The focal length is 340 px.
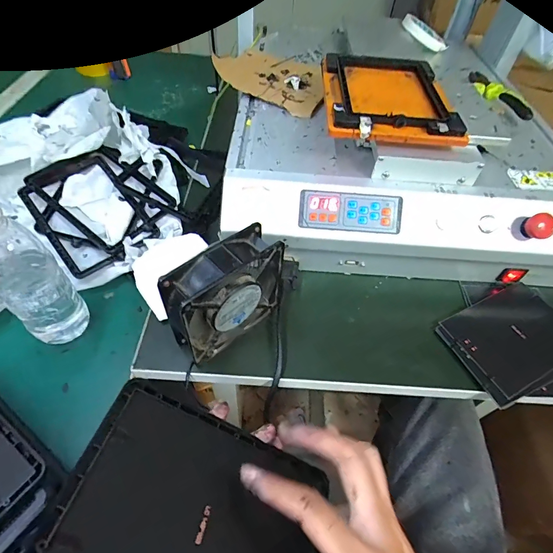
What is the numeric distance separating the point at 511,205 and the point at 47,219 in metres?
0.575

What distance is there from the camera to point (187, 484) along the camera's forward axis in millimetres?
210

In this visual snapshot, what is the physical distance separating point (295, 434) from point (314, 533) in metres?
0.055

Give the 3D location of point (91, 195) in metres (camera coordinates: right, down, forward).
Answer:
(-0.261, -0.115, 0.486)

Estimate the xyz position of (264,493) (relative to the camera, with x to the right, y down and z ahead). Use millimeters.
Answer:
(-7, 127, 201)

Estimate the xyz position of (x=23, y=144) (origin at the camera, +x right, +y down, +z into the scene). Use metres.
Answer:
(-0.331, -0.173, 0.451)

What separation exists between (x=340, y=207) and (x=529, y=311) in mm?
301

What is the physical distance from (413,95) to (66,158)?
47.4cm

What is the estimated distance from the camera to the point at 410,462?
46.5 centimetres

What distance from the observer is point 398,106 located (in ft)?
1.372

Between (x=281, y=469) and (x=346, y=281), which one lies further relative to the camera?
(x=346, y=281)

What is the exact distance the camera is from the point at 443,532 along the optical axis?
38.4 centimetres

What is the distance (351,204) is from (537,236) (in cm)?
20.5

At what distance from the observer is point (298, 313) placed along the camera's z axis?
428 millimetres

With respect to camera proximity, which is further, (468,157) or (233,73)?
(233,73)

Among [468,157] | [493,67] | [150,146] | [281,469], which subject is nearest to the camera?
[281,469]

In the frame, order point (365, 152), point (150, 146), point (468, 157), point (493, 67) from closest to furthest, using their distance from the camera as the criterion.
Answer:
point (468, 157)
point (365, 152)
point (150, 146)
point (493, 67)

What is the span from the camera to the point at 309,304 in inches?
17.04

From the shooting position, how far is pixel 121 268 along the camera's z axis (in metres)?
0.439

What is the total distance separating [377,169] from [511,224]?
0.545 feet

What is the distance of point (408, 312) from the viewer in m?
0.437

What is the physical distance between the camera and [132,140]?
486 millimetres

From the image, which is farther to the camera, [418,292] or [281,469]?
[418,292]
